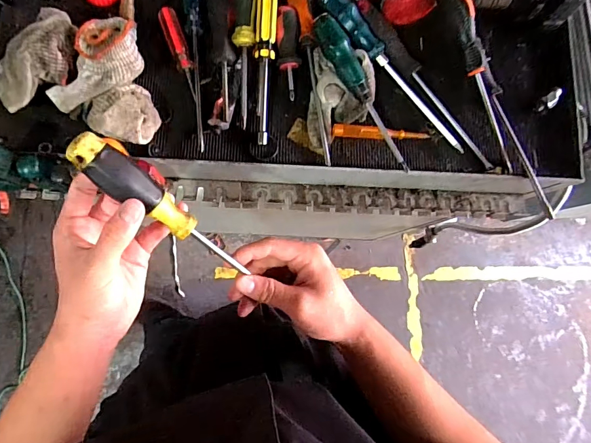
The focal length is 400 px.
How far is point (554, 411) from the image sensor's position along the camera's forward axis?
1.492 metres

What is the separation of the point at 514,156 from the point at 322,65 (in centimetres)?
24.8

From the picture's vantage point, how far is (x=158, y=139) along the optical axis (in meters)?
0.446

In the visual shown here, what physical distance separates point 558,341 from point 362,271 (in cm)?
76.6

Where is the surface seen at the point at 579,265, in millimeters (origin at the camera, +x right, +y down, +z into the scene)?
(1072, 164, 1591)

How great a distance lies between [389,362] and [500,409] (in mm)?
1363

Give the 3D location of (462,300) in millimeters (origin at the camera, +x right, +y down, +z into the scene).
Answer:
(603, 286, 1506)

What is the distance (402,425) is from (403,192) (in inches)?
11.10

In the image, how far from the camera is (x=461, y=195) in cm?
54.7

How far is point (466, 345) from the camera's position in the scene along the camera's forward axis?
4.818 ft

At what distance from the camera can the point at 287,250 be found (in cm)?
36.1

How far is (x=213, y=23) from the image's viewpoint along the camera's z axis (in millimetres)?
459

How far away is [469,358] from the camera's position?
4.764 ft

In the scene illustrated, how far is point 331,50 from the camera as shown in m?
0.438

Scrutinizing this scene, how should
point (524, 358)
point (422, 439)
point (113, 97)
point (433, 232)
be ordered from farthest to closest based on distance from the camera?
point (524, 358) → point (433, 232) → point (113, 97) → point (422, 439)

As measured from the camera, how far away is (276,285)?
0.355 m

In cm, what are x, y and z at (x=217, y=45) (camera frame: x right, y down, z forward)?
(-9.2, -20.5, 45.3)

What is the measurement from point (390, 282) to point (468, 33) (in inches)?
43.22

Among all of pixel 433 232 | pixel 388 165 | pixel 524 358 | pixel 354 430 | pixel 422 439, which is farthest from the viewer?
pixel 524 358

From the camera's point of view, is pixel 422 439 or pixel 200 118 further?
pixel 200 118

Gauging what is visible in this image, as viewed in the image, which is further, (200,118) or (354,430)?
(200,118)

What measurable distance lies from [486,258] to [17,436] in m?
1.530

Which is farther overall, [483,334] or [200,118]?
[483,334]
